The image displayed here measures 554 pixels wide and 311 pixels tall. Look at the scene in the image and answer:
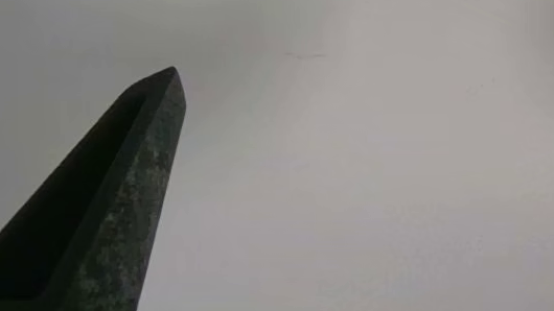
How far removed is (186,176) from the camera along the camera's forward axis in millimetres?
294

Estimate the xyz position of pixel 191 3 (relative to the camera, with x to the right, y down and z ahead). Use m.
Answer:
(-0.036, -0.066, 0.296)

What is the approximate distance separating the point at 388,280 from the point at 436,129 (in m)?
0.067

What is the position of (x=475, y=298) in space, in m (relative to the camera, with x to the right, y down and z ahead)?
(0.085, 0.061, 0.282)

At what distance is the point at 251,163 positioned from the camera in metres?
0.292

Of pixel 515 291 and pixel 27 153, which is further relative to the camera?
pixel 27 153

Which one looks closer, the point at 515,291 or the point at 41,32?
the point at 515,291

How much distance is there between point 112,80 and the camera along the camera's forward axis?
298 mm

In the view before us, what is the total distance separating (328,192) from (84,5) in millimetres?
132

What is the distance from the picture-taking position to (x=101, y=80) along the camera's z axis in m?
0.299

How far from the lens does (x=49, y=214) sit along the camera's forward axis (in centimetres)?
9.3

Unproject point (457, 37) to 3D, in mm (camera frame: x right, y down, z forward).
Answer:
(79, -52, 285)

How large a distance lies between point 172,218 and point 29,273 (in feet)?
0.688

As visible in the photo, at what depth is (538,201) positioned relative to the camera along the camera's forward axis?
0.918 feet

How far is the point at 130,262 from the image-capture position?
10.2cm

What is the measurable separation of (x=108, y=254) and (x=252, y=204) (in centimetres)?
19.9

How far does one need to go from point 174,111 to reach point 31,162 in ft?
0.644

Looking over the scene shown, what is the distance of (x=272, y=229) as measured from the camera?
0.290m

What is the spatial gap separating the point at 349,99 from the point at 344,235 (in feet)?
0.190

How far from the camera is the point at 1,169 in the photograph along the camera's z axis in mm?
301
